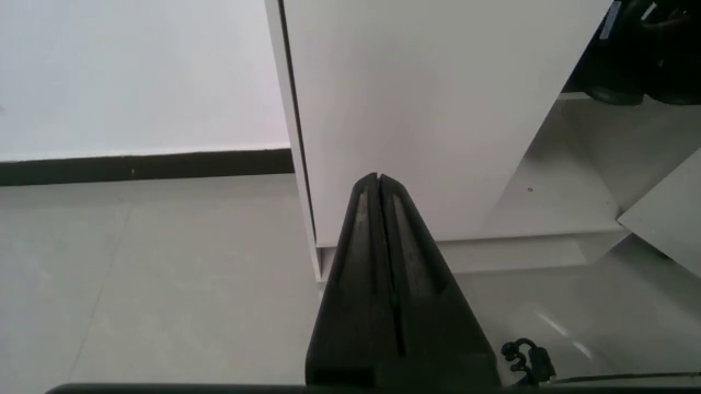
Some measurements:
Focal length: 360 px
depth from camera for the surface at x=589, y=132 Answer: 501 millimeters.
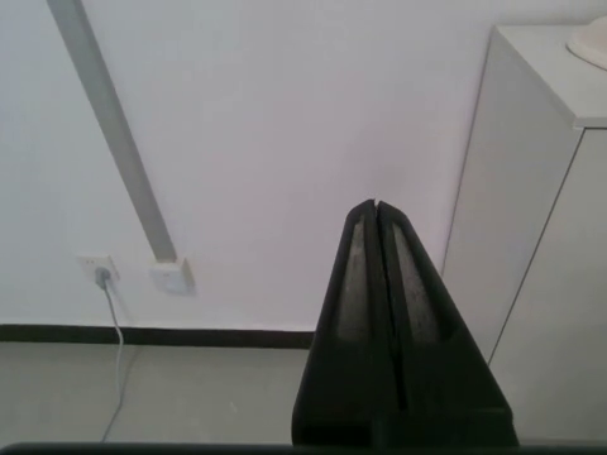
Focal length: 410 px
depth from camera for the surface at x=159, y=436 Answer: 745 millimeters.
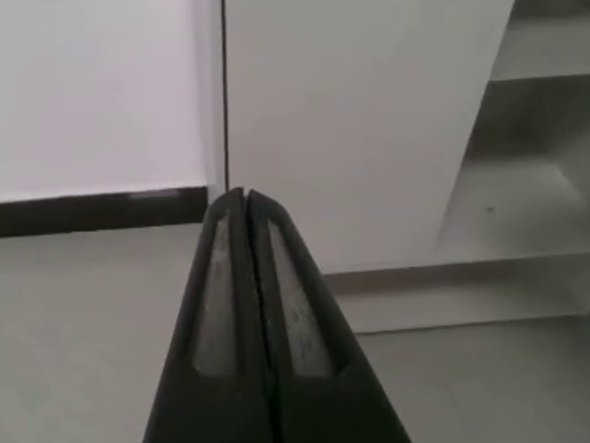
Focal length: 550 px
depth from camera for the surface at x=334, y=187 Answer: 490 millimeters.
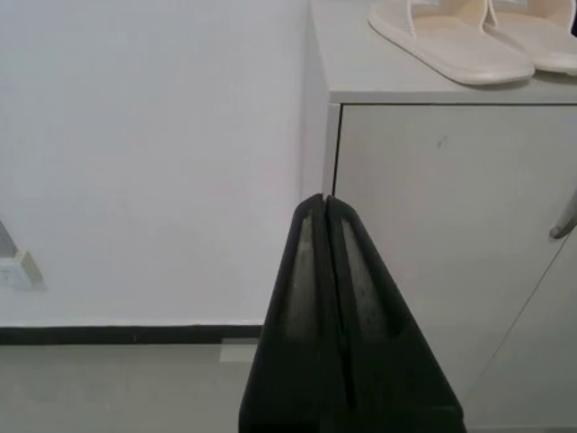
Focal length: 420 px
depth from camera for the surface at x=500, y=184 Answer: 319 millimeters.
